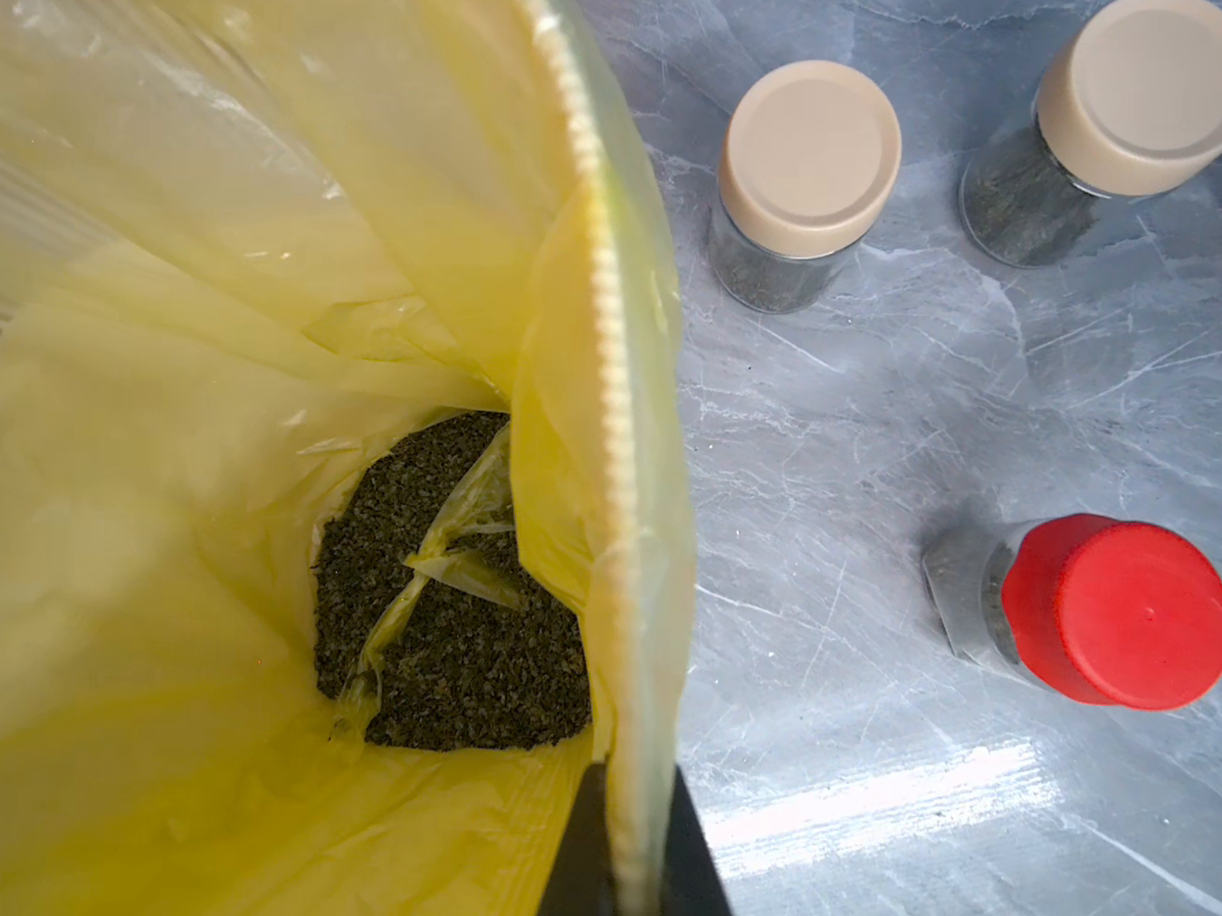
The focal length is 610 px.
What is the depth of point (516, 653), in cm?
33.7
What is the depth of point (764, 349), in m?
0.388
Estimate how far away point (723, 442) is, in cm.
38.3
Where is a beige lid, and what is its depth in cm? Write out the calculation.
Location: (1146, 100)
Endpoints: (1082, 30), (1215, 156)
Span in the image = sqrt((1215 - 1082)^2 + (156 - 30)^2) = 183 px
True span ≈ 7.9 cm
Depth = focal length * true span / span in the image = 610 * 7.9 / 183 = 26.3 cm
